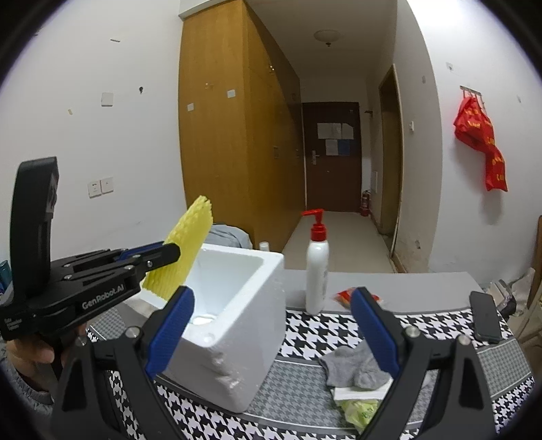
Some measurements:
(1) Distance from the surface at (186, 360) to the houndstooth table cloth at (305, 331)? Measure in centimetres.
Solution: I'd say 23.4 centimetres.
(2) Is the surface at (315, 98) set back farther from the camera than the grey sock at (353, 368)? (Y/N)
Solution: Y
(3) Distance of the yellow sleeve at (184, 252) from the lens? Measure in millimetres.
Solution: I'd estimate 199 millimetres.
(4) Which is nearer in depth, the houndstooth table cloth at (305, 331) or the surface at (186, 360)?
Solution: It looks like the surface at (186, 360) is nearer.
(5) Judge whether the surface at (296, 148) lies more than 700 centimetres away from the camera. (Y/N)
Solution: N
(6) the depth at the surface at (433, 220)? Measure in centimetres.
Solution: The camera is 106.6 centimetres from the surface at (433, 220).
